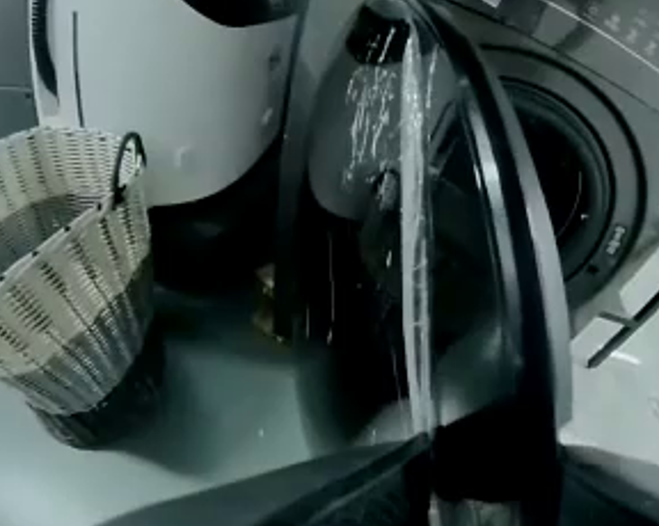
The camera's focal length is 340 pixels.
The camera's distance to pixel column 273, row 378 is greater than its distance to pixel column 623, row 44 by 514 mm.
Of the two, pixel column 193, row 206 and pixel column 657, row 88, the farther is pixel column 193, row 206.
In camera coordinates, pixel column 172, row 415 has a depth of 691 mm.
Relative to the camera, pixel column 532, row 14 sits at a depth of 277 mm.
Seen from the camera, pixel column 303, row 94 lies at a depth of 437 mm.
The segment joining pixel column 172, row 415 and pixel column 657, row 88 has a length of 953 mm.
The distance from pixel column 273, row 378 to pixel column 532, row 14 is 770 mm.
